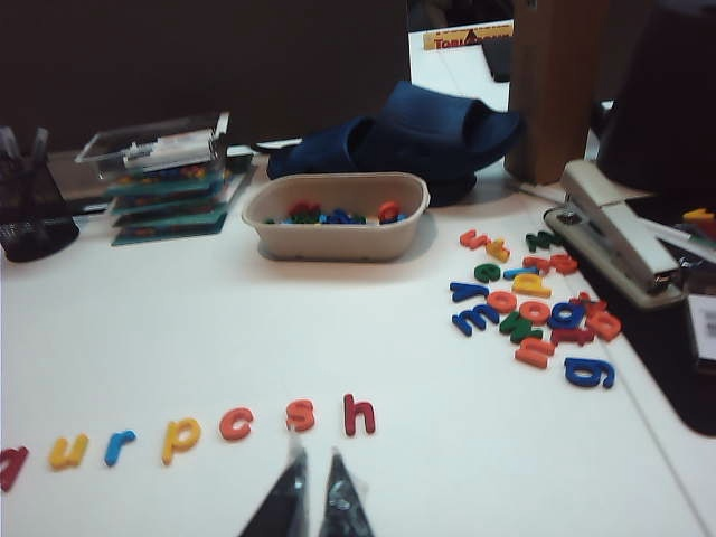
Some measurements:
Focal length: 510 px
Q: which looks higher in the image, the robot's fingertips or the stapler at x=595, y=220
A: In the image, the stapler at x=595, y=220 appears higher than the robot's fingertips.
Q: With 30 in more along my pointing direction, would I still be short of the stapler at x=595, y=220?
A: No.
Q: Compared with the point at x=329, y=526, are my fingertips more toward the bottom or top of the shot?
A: The fingertips are nearer the top of the shot than the point at x=329, y=526.
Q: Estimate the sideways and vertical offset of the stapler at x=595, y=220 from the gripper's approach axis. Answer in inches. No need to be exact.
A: It's 8 in right and 5 in down.
